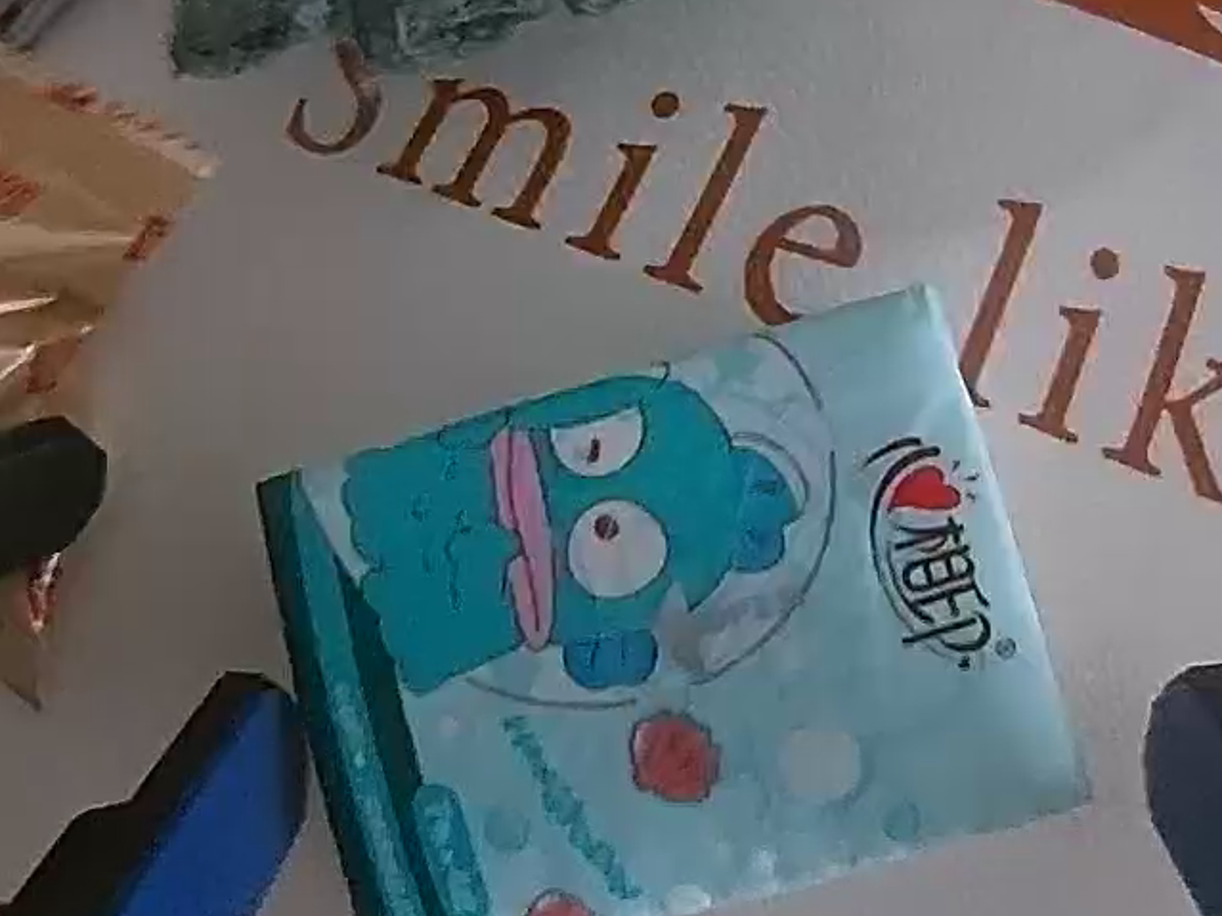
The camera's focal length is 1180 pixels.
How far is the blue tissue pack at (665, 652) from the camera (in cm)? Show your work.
Actual size ~ 5.0 cm
Endpoints: (585, 382), (739, 901)
Apparent size = sqrt((739 - 585)**2 + (901 - 382)**2) = 541 px
Depth = focal length * actual size / apparent size = 1180 * 5.0 / 541 = 10.9 cm
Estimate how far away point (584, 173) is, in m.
0.146
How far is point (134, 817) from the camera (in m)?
0.081
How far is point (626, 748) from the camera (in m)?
0.101
